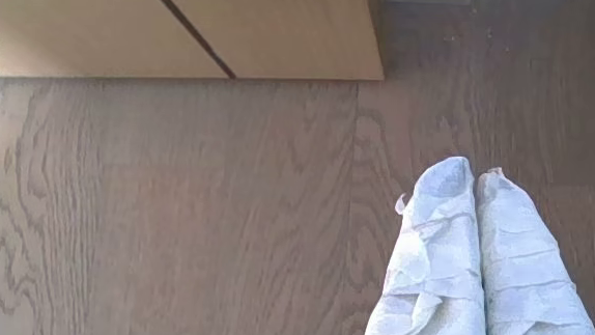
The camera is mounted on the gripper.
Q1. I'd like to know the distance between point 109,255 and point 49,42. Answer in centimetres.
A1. 22.1 centimeters

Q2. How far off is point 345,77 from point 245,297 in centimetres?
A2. 25.0 centimeters

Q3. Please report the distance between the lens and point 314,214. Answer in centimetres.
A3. 71.1 centimeters

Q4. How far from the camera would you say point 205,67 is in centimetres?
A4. 70.3 centimeters

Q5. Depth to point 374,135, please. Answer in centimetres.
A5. 71.6 centimeters

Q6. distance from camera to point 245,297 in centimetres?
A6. 70.7 centimeters

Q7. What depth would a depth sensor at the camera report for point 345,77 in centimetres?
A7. 70.9 centimeters

